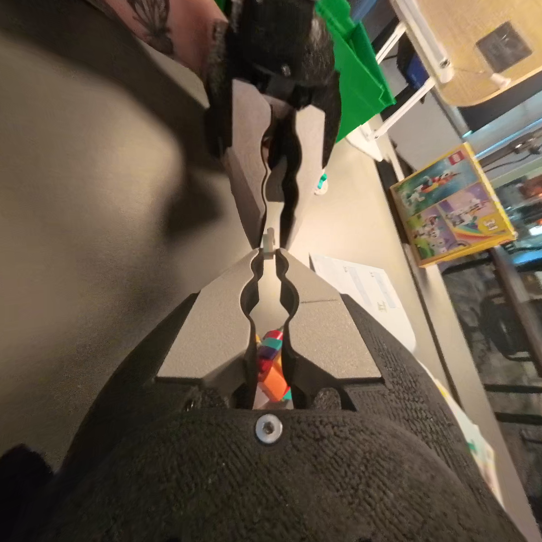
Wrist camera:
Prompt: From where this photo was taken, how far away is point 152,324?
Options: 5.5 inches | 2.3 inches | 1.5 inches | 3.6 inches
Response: 5.5 inches

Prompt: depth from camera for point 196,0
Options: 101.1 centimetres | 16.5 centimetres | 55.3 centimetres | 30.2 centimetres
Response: 16.5 centimetres

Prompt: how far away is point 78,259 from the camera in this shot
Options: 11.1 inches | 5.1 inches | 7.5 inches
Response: 5.1 inches

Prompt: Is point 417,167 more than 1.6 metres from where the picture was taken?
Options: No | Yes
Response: Yes

